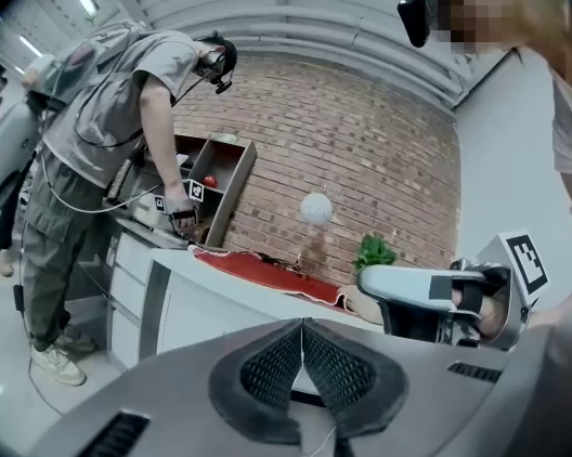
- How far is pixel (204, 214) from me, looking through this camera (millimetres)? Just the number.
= 913
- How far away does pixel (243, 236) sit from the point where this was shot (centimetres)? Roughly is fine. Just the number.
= 89
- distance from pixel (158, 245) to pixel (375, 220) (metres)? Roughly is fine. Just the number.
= 0.99
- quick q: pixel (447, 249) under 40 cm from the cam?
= no
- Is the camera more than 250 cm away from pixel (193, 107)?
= no
